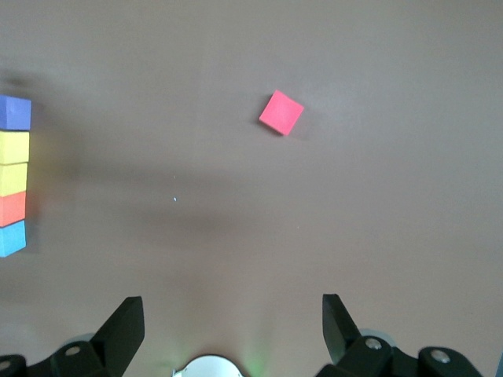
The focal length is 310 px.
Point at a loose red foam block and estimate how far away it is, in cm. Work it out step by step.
Location: (280, 113)
Edge pixels: (271, 129), (290, 98)
Size in pixels = √((290 − 271)² + (129 − 98)²) = 36 px
Real size ≈ 6.3 cm
Depth = focal length × real size / size in pixels = 310 × 6.3 / 36 = 54.2 cm
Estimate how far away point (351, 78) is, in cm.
59.5
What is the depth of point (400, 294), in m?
0.69
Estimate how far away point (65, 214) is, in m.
0.65
